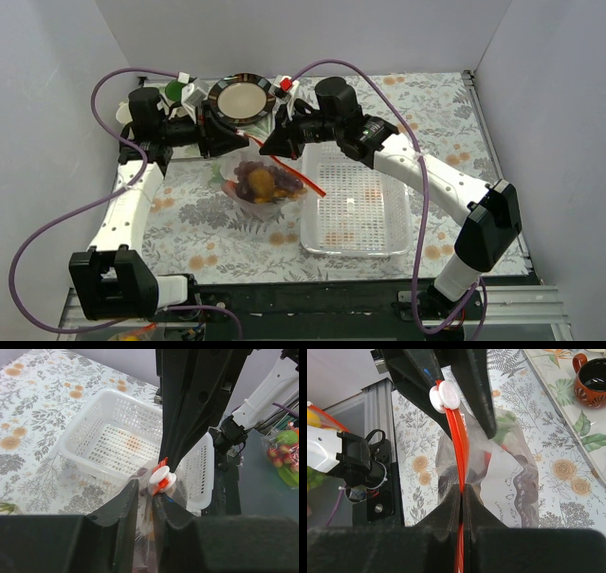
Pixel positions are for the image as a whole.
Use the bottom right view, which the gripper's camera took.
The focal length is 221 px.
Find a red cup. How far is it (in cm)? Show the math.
Location: (598, 377)
Edge pixels: (599, 358), (599, 406)
Apparent size = 406 − 358 = 48 px
Actual size ≈ 8.6 cm
Distance = focal length × actual size / apparent size = 221 × 8.6 / 48 = 39.6 cm
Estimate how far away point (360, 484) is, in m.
0.449
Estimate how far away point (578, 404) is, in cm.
43.2
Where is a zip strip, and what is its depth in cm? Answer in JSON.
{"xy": [460, 453], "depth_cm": 12.5}
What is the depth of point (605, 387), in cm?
40.5
